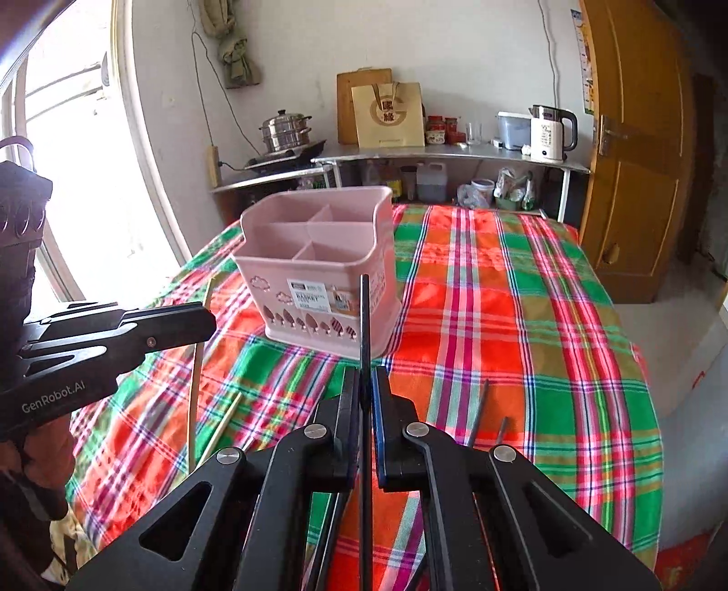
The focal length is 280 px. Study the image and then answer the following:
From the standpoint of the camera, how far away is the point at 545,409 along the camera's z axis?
0.191 meters

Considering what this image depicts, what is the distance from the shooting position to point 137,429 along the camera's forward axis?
221 mm

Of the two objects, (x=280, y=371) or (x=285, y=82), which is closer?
(x=280, y=371)

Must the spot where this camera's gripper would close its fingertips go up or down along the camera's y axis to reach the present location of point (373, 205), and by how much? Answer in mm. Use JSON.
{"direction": "up", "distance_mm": 134}

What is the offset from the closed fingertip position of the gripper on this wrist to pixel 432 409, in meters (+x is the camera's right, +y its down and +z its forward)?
(0.059, 0.051, 0.089)

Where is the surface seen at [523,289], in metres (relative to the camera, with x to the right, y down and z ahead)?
(0.206, -0.020, 0.314)

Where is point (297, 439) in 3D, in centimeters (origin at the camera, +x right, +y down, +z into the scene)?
(-1.8, 3.9, 7.3)

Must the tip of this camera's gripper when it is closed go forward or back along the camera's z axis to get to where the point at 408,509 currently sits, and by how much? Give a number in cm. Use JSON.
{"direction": "forward", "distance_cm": 2.9}

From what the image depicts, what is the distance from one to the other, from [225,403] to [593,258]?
1504mm

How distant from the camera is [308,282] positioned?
0.233 m

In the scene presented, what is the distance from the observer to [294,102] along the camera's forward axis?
130.9 cm

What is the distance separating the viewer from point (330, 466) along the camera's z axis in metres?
0.068

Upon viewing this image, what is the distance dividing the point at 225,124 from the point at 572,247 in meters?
1.724

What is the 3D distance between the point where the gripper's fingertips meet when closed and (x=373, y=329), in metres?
0.131

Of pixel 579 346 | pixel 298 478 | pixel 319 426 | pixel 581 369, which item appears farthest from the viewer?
pixel 579 346

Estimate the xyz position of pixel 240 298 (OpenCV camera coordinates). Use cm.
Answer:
(-17.6, -1.1, 38.1)

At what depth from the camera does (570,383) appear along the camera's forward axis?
20.3 centimetres

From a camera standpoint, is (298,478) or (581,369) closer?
(298,478)

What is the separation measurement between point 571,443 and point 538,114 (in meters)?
1.155

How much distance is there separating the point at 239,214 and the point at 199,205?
29.2cm

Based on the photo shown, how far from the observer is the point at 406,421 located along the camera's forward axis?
0.280ft

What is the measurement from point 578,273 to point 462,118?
1267 mm

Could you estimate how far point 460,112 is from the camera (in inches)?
44.78

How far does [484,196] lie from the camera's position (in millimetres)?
1261

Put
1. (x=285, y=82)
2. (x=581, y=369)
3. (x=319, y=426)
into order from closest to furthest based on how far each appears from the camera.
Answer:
(x=319, y=426) → (x=581, y=369) → (x=285, y=82)

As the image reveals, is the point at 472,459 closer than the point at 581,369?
Yes

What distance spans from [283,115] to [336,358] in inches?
53.56
